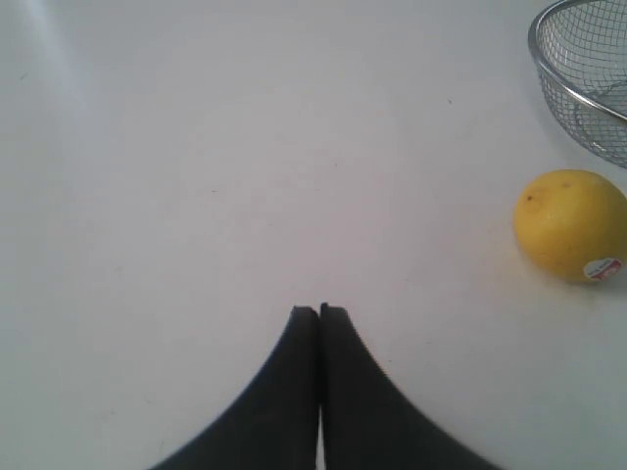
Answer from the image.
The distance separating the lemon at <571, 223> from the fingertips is 6.5 inches.
